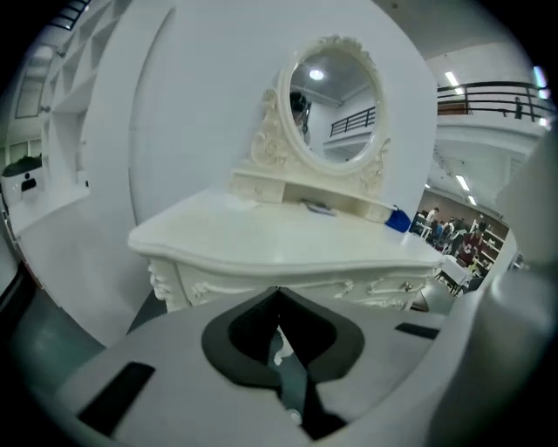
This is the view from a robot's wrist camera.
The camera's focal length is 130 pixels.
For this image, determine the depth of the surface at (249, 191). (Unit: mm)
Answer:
417
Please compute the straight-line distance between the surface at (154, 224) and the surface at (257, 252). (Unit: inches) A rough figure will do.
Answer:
8
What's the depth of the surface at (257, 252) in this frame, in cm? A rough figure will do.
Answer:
20
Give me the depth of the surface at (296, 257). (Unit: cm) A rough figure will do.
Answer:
20
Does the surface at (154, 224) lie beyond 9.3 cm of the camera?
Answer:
Yes.
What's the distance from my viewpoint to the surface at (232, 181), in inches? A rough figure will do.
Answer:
16
